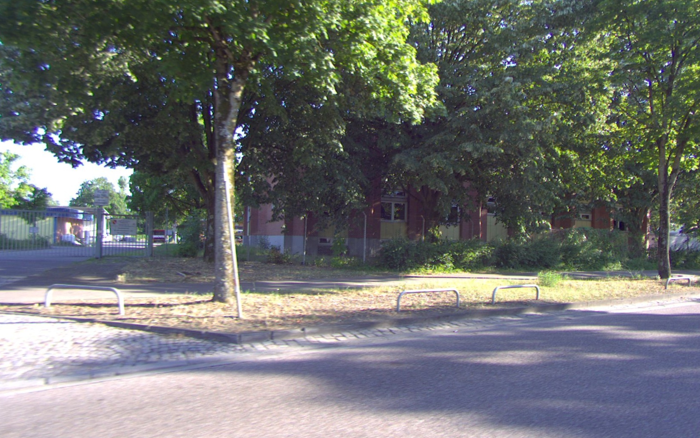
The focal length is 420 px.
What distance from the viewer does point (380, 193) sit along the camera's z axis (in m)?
31.3

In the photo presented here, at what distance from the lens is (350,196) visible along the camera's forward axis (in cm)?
1661

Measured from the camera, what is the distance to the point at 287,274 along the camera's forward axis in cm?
1337

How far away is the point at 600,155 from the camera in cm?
1878

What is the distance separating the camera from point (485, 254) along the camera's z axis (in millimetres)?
18568

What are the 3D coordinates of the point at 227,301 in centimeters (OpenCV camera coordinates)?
(-221, 143, 738)

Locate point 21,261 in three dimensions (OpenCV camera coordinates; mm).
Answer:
(-12615, 1568, 15538)

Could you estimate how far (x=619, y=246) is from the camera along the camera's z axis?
87.1 feet

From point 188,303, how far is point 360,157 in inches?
561

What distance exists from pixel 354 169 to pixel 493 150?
19.4 ft

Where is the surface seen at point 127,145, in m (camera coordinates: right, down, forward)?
(-8.16, -2.57, 15.05)

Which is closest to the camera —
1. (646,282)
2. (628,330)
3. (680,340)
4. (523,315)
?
(680,340)

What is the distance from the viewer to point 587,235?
25215 mm

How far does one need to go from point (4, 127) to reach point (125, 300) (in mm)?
9334

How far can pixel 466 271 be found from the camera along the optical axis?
52.8 feet

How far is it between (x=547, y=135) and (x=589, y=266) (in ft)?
32.0

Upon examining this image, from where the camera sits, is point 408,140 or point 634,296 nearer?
point 634,296

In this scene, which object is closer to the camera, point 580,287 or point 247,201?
point 580,287

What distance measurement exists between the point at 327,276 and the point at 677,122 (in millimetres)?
14481

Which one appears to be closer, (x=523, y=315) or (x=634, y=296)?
(x=523, y=315)

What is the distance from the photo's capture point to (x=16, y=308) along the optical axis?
22.1ft

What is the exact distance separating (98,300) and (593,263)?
23123 mm

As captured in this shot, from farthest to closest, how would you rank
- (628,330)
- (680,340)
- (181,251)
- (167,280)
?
(181,251)
(167,280)
(628,330)
(680,340)
